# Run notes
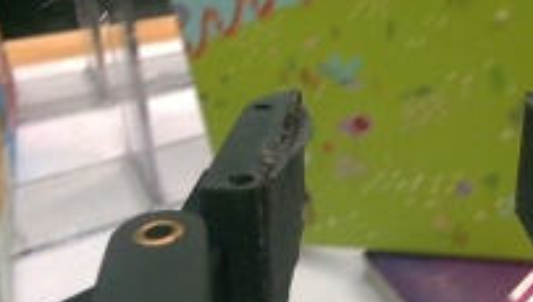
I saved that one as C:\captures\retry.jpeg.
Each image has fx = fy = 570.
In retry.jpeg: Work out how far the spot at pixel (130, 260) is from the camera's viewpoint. The depth of the spot at pixel (130, 260) is 7.4 centimeters.
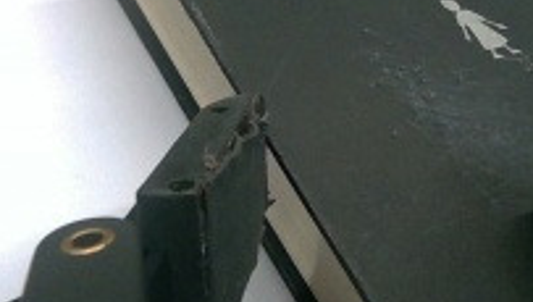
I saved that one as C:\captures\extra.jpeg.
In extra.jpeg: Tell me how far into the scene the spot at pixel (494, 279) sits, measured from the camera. In camera coordinates, the spot at pixel (494, 279) has a depth of 10.1 centimeters.
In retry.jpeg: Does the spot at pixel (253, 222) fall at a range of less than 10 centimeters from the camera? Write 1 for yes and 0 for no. 1
